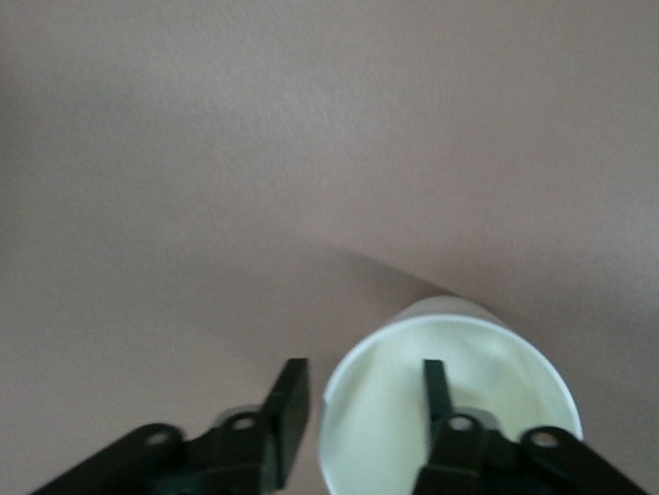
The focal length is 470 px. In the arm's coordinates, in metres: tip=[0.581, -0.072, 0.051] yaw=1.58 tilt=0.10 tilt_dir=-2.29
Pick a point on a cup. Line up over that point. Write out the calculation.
Cup: at (373, 444)
Spot straight below the gripper: (365, 394)
Gap right in the image ≈ 0.003 m
Gap up in the image ≈ -0.015 m
Image right, in the arm's axes = (cos(yaw), sin(yaw)) = (cos(1.58), sin(1.58)) = (-0.009, 1.000)
Image up, in the arm's axes = (-sin(yaw), cos(yaw)) = (-1.000, -0.009)
Move = gap right * image right + gap up * image up = 0.003 * (-0.009, 1.000) + (-0.015) * (-1.000, -0.009) = (0.015, 0.003) m
Goal = tip + move = (0.581, -0.072) + (0.015, 0.003) = (0.596, -0.069) m
Length of the move = sqrt(0.015^2 + 0.003^2) = 0.015 m
Lined up already (within 0.02 m)? 0.015 < 0.02, so yes
